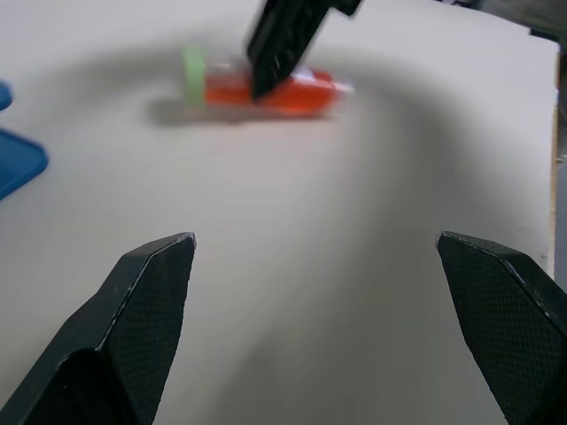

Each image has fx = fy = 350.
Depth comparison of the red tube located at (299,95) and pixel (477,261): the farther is the red tube located at (299,95).
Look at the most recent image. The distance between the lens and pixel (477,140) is 27.0 cm.
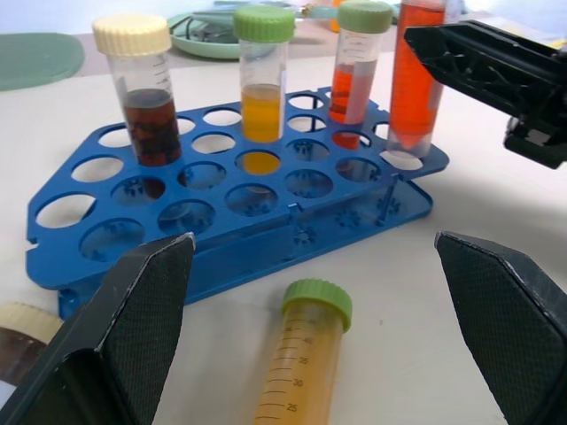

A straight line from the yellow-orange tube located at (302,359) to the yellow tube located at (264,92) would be 15.0 cm long.
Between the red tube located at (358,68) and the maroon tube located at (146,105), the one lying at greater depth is the red tube.
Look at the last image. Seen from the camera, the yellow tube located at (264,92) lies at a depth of 21.0 cm.
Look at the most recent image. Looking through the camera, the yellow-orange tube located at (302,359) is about 14.1 cm away.
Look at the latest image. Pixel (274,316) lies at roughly 18.2 cm from the camera.
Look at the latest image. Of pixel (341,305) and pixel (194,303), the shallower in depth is pixel (341,305).
